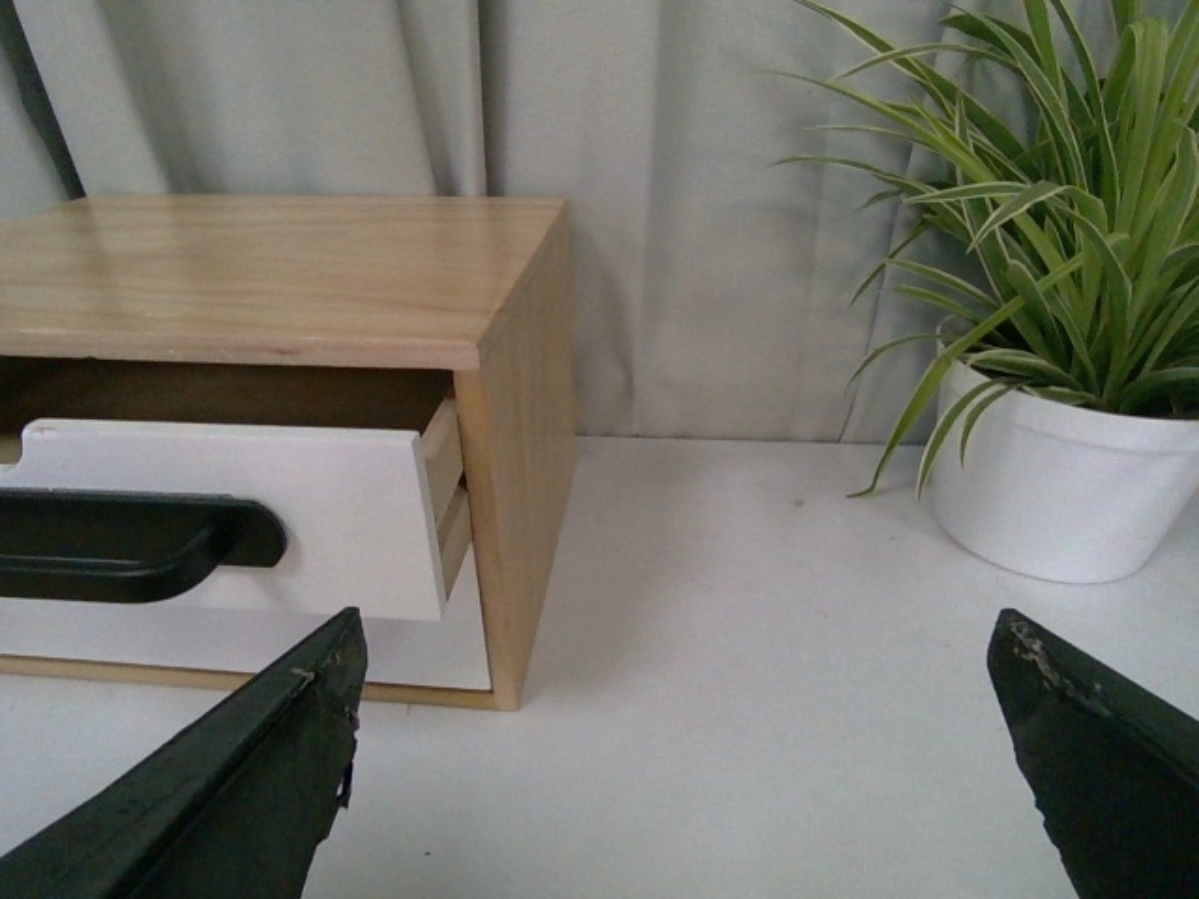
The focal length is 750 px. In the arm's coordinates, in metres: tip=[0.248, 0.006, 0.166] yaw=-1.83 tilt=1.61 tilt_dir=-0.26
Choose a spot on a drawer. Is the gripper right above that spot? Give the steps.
Drawer: at (347, 450)
Spot straight below the gripper: below the picture
Gap right in the picture ≈ -0.093 m
Gap up in the picture ≈ 0.142 m
Picture right, in the arm's axes = (cos(yaw), sin(yaw)) = (cos(-1.83), sin(-1.83)) = (-0.256, -0.967)
Picture up, in the arm's axes = (-sin(yaw), cos(yaw)) = (0.967, -0.256)
Move = gap right × picture right + gap up × picture up = -0.093 × (-0.256, -0.967) + 0.142 × (0.967, -0.256) = (0.161, 0.054) m
New position = tip + move = (0.248, 0.006) + (0.161, 0.054) = (0.409, 0.060) m
Distance to move = √(0.161² + 0.054²) = 0.170 m
Lined up (within 0.02 m)? 0.170 ≥ 0.02, so no
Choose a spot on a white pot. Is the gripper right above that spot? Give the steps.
White pot: at (1068, 495)
Spot straight below the gripper: below the picture
Gap right in the picture ≈ 0.271 m
Gap up in the picture ≈ 0.309 m
Picture right, in the arm's axes = (cos(yaw), sin(yaw)) = (cos(-1.83), sin(-1.83)) = (-0.256, -0.967)
Picture up, in the arm's axes = (-sin(yaw), cos(yaw)) = (0.967, -0.256)
Move = gap right × picture right + gap up × picture up = 0.271 × (-0.256, -0.967) + 0.309 × (0.967, -0.256) = (0.229, -0.341) m
New position = tip + move = (0.248, 0.006) + (0.229, -0.341) = (0.477, -0.335) m
Distance to move = √(0.229² + (-0.341)²) = 0.411 m
Lined up (within 0.02 m)? 0.411 ≥ 0.02, so no
